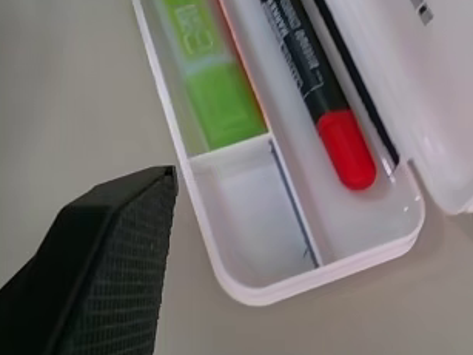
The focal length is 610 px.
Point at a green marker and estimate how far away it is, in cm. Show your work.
Pixel: (219, 90)
Endpoints: (176, 55), (223, 37)
Size in pixels = √((223 − 176)² + (55 − 37)²) = 50 px
Actual size ≈ 2.3 cm
Depth = focal length × actual size / size in pixels = 610 × 2.3 / 50 = 28.1 cm
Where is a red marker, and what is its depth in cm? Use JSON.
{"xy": [338, 128], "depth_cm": 25.6}
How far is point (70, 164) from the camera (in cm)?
26.5
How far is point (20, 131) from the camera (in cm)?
27.2
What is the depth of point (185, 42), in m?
0.278
